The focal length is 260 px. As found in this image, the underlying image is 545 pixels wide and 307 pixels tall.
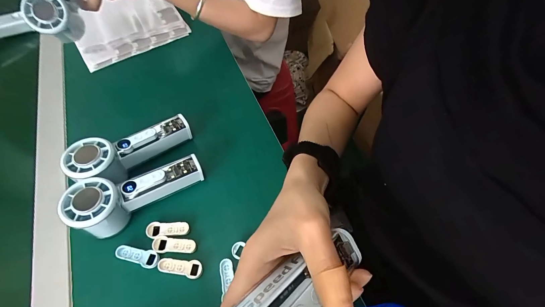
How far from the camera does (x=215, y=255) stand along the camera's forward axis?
1.008ft

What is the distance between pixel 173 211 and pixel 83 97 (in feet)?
1.17

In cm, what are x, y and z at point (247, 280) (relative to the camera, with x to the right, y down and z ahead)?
(-1.6, 8.1, 16.5)

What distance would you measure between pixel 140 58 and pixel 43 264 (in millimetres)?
373

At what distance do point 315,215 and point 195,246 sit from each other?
0.668 ft

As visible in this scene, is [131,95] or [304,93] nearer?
[131,95]

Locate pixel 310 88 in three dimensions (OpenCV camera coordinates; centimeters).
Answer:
(20.8, -35.4, 139.9)

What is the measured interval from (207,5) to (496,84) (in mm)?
440

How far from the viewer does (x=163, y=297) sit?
290mm

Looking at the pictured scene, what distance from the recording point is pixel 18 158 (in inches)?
39.87

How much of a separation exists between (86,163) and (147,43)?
0.31 m

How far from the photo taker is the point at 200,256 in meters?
0.31

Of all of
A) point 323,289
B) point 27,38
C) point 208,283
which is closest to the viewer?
point 323,289

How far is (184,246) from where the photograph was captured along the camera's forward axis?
0.31 m

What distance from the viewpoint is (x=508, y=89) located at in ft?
0.45

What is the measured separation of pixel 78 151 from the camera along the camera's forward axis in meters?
0.31

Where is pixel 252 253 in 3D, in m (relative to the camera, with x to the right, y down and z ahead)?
(-0.013, 0.066, 0.171)

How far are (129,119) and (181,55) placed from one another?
7.72 inches

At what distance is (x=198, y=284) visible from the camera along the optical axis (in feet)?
0.96

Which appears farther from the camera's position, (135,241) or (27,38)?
(27,38)

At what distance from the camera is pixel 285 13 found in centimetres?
47.9

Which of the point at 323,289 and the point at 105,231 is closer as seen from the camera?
the point at 323,289

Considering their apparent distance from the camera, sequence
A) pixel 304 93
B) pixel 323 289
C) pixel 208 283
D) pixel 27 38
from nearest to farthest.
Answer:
pixel 323 289, pixel 208 283, pixel 27 38, pixel 304 93
